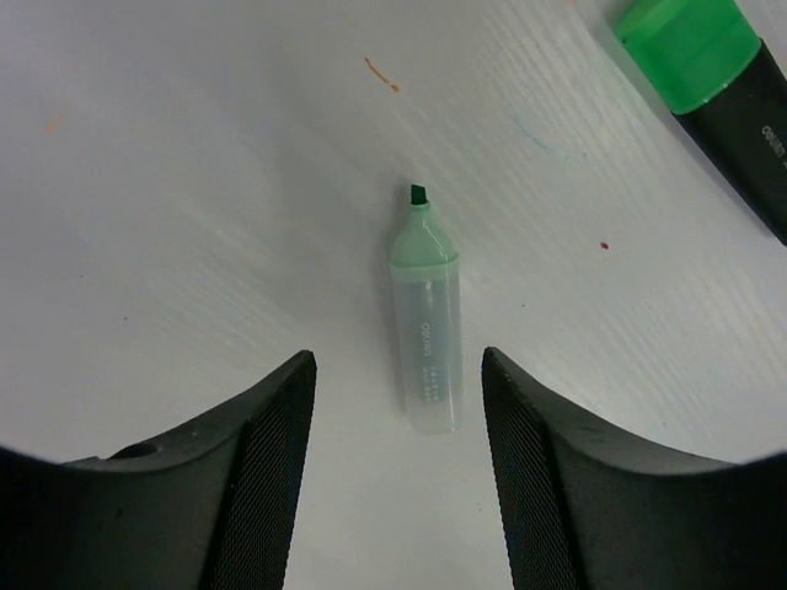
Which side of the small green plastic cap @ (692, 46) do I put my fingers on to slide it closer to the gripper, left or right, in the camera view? right
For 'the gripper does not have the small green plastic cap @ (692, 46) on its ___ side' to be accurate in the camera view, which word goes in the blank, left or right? left
